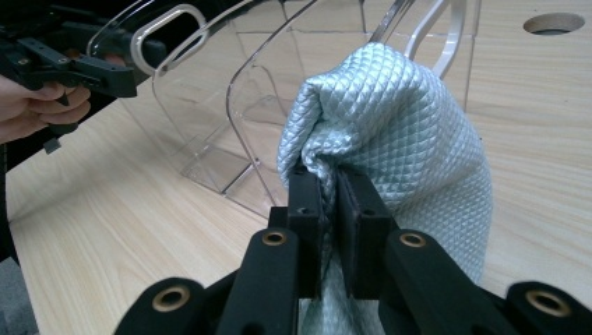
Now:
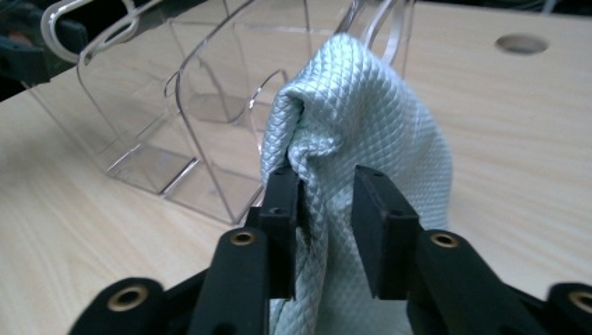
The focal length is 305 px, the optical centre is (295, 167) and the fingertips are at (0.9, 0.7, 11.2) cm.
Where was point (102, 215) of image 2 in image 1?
[171, 214]
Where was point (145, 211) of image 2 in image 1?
[209, 210]
